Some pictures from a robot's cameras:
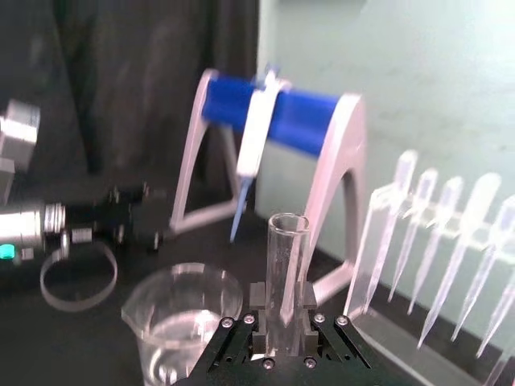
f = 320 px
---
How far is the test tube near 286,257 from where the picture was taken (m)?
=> About 0.132 m.
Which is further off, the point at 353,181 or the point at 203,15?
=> The point at 203,15.
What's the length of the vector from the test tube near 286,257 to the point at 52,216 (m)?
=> About 0.347 m.
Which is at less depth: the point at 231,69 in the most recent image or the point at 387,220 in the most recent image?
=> The point at 387,220 in the most recent image.
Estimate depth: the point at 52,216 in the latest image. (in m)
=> About 0.370 m.
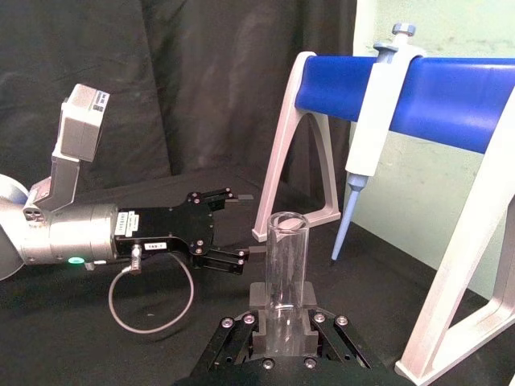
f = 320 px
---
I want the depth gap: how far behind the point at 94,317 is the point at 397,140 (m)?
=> About 0.421 m.
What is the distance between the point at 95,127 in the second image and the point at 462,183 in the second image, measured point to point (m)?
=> About 0.723 m.
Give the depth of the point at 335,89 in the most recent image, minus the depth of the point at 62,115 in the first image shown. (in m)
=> -0.307 m.
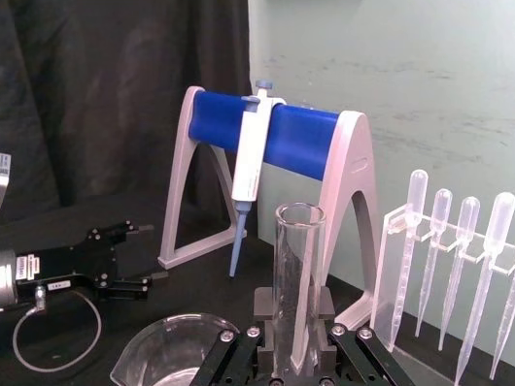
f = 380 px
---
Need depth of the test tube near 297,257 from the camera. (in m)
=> About 0.134 m.
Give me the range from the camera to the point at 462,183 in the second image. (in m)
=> About 0.680 m.
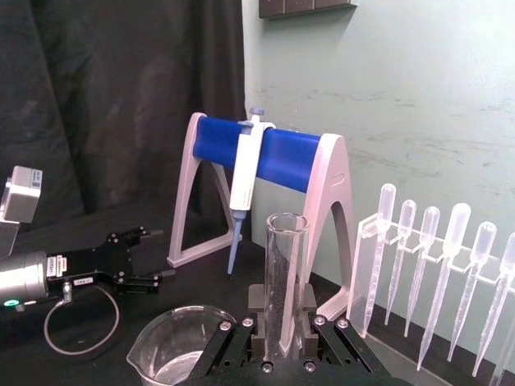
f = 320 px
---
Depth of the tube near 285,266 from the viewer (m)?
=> About 0.133 m.
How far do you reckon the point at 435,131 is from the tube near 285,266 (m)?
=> About 0.649 m.
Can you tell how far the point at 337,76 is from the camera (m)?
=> About 0.773 m.
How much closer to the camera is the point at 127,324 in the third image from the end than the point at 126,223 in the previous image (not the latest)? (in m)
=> 0.132 m.
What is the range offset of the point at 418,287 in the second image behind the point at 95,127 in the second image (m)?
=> About 0.200 m.
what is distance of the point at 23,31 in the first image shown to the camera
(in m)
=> About 0.594 m.
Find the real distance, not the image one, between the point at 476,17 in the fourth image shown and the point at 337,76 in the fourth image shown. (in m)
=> About 0.287 m.
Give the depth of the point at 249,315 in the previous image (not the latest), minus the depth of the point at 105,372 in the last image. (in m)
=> 0.134 m.
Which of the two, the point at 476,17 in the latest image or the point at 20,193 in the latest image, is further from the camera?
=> The point at 476,17 in the latest image.
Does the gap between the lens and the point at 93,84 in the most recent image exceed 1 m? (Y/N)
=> N.
